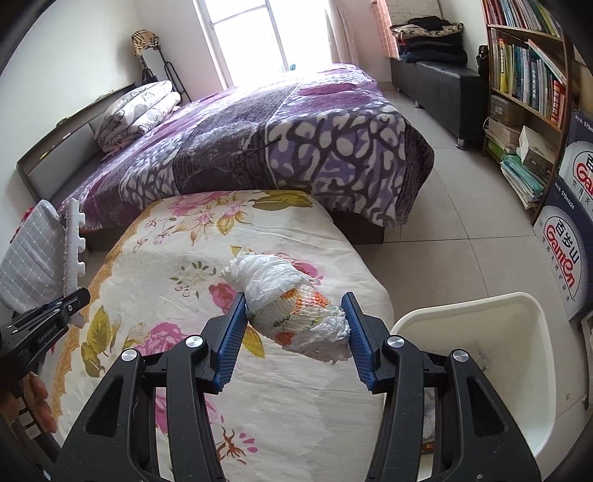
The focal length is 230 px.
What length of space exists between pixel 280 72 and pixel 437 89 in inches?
69.87

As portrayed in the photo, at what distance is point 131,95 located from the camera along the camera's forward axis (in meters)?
1.131

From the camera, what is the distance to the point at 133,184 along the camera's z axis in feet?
1.839

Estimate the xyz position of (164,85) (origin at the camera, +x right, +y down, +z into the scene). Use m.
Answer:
(-1.128, -1.340, 1.361)

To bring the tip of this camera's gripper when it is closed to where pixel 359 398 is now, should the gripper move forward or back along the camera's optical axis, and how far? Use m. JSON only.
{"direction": "forward", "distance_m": 0.043}

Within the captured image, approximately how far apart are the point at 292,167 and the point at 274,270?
360mm

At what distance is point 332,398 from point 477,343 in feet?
0.759

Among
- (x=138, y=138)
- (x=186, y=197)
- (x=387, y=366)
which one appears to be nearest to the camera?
(x=387, y=366)

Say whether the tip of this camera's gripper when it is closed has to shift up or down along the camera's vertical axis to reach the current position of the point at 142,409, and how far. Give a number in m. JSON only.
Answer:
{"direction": "down", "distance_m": 0.016}

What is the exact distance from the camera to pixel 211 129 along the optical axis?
541 millimetres

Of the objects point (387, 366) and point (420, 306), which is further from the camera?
point (420, 306)

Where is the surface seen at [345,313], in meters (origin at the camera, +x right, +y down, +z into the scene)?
(0.023, 0.034, 0.104)

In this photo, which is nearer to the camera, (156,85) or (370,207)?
(370,207)

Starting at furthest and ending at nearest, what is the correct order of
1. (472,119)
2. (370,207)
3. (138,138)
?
1. (138,138)
2. (472,119)
3. (370,207)

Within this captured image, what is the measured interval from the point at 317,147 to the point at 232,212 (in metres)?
0.200

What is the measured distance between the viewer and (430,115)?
1.202 m

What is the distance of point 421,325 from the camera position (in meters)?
0.210

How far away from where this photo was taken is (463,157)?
0.815 m

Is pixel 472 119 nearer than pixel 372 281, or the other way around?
pixel 372 281

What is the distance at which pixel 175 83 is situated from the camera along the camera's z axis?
6.323ft

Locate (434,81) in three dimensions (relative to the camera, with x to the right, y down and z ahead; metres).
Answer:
(0.752, -0.881, 0.843)

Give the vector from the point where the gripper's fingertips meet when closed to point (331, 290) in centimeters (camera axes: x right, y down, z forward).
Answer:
(3.9, 1.9, 13.0)

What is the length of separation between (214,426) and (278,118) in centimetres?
55.1

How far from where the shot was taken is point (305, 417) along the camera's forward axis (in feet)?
0.556

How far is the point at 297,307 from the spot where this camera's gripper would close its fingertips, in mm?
31

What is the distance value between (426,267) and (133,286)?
2.175 ft

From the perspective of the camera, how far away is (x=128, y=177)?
22.56 inches
